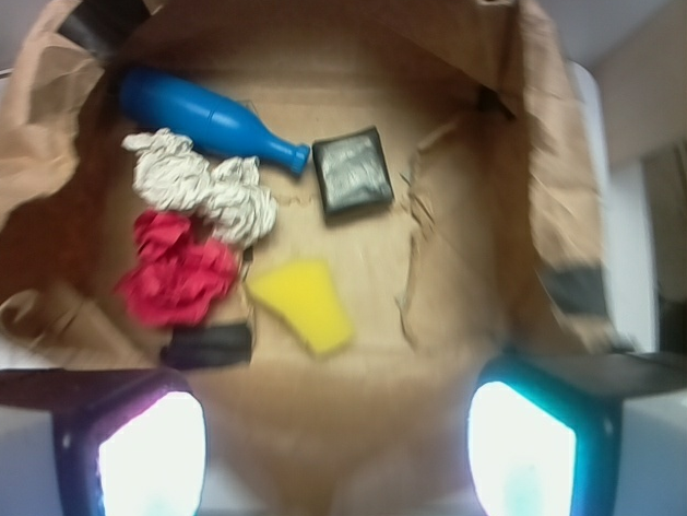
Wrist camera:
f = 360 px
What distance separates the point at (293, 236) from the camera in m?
about 0.229 metres
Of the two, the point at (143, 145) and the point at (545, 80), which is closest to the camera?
the point at (545, 80)
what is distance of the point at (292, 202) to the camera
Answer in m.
about 0.232 metres
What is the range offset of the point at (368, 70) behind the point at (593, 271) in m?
about 0.114 metres
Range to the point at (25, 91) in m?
about 0.119 metres
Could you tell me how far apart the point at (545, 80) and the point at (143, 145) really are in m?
about 0.175 metres
